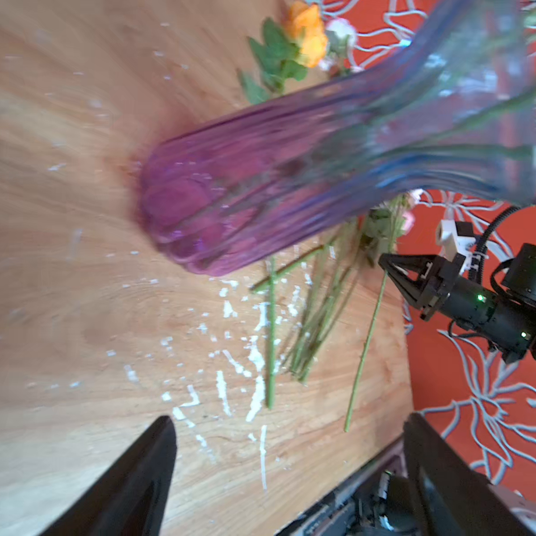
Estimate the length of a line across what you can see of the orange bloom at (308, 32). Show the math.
Real span ~ 5.3 cm
Opposite edges: (289, 38), (324, 27)
Span in pixels = sqrt((324 - 289)**2 + (38 - 27)**2) = 37 px
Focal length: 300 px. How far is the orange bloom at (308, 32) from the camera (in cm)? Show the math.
Depth = focal length * real span / span in pixels = 300 * 5.3 / 37 = 43.0 cm
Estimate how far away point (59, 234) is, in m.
0.174
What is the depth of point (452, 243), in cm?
44.9
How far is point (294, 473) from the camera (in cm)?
31.5
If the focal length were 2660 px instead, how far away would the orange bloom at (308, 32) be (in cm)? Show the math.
Depth = focal length * real span / span in pixels = 2660 * 5.3 / 37 = 381.0 cm
